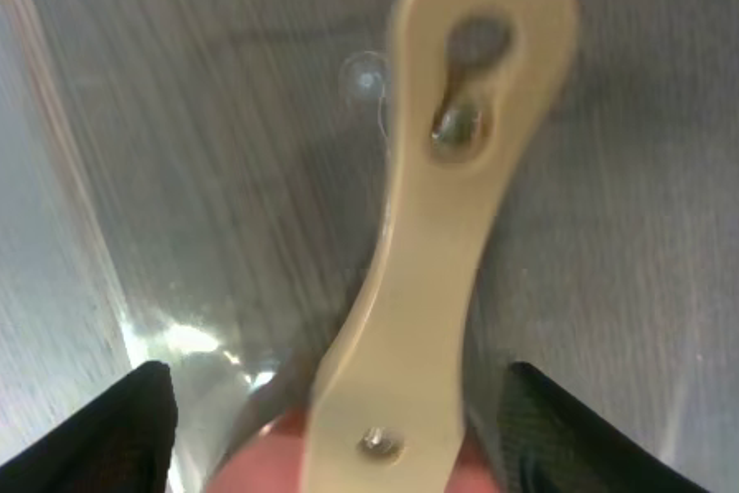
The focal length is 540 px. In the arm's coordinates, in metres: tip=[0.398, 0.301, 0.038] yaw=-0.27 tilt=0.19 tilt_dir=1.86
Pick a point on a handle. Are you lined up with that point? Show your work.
Handle: at (388, 378)
Where the gripper would land: (344, 324)
Gap right in the picture: about 0.010 m
Gap up in the picture: about -0.012 m
Picture right, in the arm's axes = (cos(yaw), sin(yaw)) = (cos(-0.27), sin(-0.27)) = (0.964, -0.267)
Picture up, in the arm's axes = (-sin(yaw), cos(yaw)) = (0.267, 0.964)
Move = gap right * picture right + gap up * picture up = 0.010 * (0.964, -0.267) + (-0.012) * (0.267, 0.964) = (0.006, -0.014) m
Target = tip + move = (0.398, 0.301) + (0.006, -0.014) = (0.404, 0.287) m
Distance to move = sqrt(0.006^2 + (-0.014)^2) = 0.015 m
Lined up (within 0.02 m)? 0.015 < 0.02, so yes
